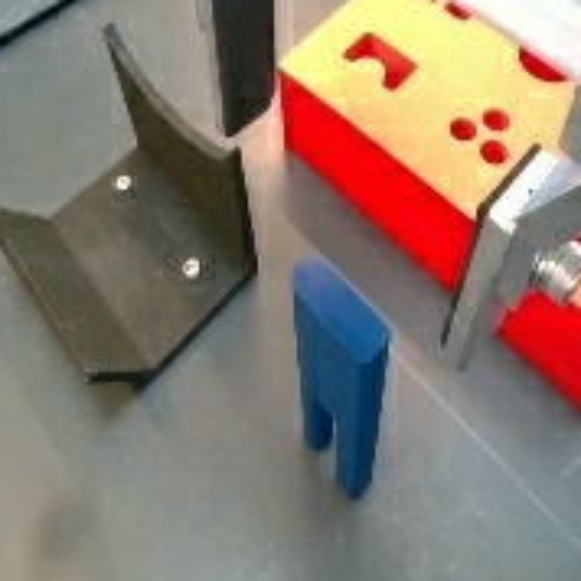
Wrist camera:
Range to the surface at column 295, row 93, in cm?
31.8 cm.
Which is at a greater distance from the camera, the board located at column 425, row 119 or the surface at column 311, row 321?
The board located at column 425, row 119.
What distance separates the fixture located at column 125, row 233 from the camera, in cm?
32.3 cm.
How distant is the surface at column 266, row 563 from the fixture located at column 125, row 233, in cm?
17.5 cm.
